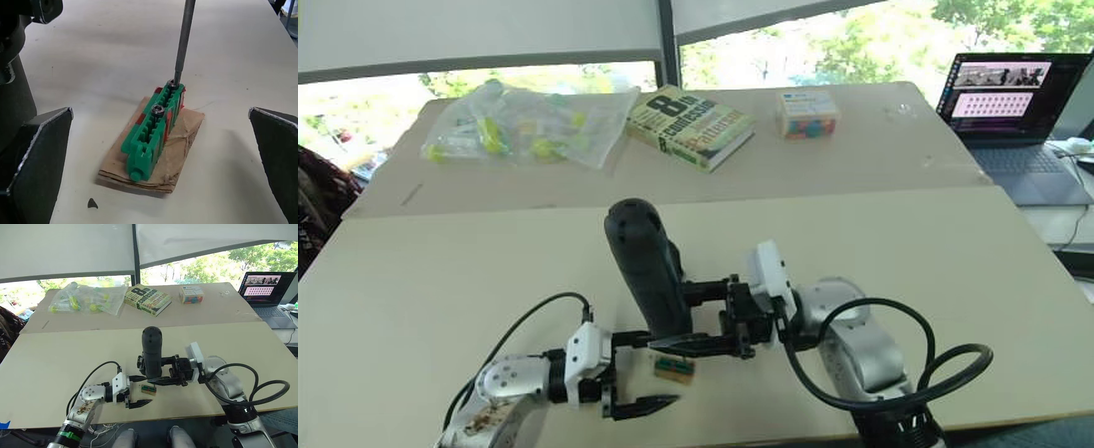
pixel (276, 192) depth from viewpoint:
8.8 cm
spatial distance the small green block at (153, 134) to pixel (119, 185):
2.3 cm
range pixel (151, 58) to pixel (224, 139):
6.8 cm
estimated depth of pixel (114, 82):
14.0 cm
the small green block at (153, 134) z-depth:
9.3 cm
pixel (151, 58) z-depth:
15.7 cm
